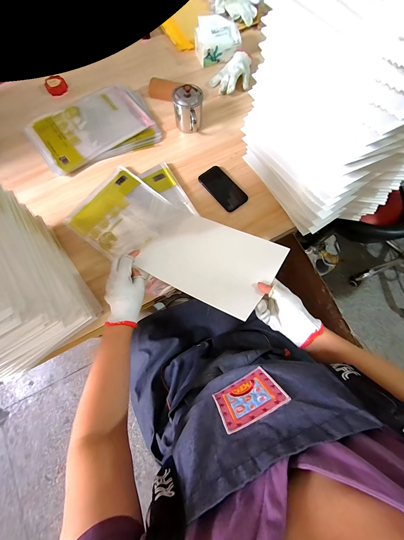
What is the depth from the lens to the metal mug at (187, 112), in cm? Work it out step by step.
Edge pixels: (188, 84), (188, 133)
Actual span across the line of sight: about 14.7 cm
Apparent span = 133 - 84 = 49 px
Focal length: about 220 px
Depth = focal length * actual span / apparent span = 220 * 14.7 / 49 = 66.0 cm
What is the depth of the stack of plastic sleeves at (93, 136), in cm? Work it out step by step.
Edge pixels: (37, 149), (148, 108)
Actual span across the line of sight: about 36.9 cm
Apparent span = sqrt((148 - 37)^2 + (149 - 108)^2) = 118 px
Depth = focal length * actual span / apparent span = 220 * 36.9 / 118 = 68.8 cm
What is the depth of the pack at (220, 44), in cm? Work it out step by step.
Edge pixels: (212, 14), (212, 65)
Actual span across the line of sight: about 17.6 cm
Apparent span = 65 - 14 = 51 px
Depth = focal length * actual span / apparent span = 220 * 17.6 / 51 = 75.9 cm
